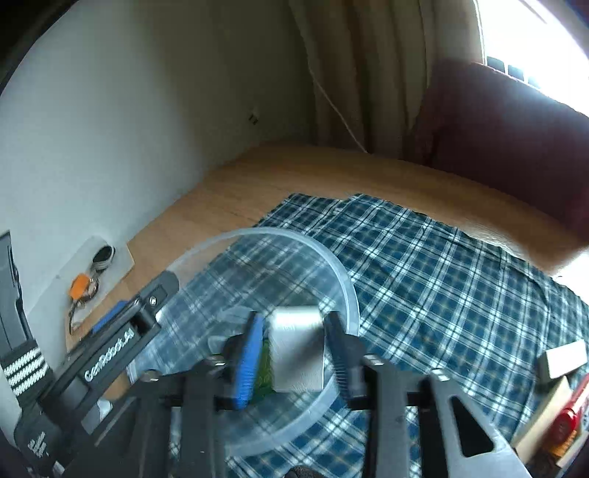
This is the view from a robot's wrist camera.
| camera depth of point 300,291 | 22.4cm |
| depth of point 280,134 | 59.5cm |
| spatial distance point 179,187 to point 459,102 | 65.0cm |
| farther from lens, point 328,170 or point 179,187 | Point 179,187 |
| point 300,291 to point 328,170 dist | 26.5cm |
